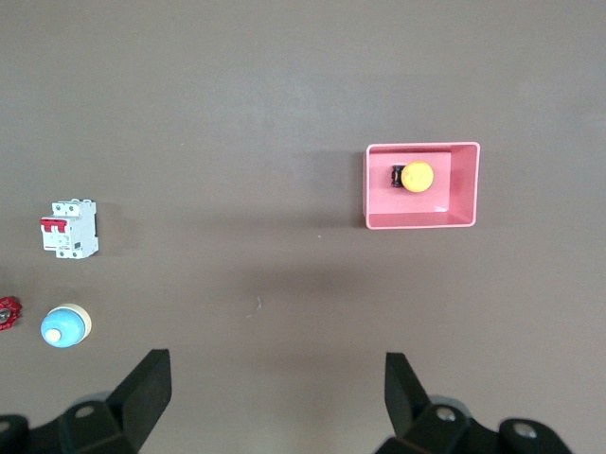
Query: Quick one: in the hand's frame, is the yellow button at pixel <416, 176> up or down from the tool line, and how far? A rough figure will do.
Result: up 0.09m
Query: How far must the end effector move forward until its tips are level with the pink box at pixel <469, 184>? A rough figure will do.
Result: 0.33m
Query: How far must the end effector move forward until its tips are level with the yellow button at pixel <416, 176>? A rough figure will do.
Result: 0.30m
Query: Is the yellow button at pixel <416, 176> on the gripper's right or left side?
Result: right
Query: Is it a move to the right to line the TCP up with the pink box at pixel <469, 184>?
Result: yes
